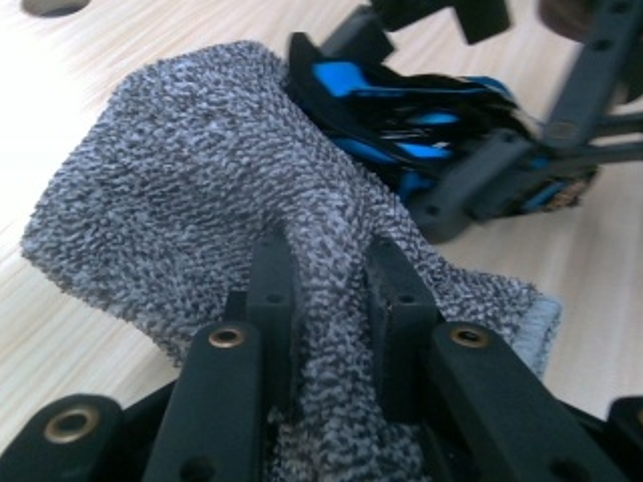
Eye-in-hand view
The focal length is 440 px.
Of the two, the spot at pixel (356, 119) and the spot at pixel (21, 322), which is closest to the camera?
The spot at pixel (356, 119).

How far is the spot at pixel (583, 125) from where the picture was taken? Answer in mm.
~115 mm.

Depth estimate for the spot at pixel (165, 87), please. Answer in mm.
~100 mm.

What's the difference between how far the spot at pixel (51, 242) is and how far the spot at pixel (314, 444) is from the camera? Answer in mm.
~23 mm.

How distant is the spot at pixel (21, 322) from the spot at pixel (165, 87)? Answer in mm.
~134 mm.

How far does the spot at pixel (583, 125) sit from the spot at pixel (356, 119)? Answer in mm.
~62 mm.

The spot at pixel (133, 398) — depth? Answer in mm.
~161 mm.

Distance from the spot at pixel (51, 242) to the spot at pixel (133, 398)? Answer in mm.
~89 mm.

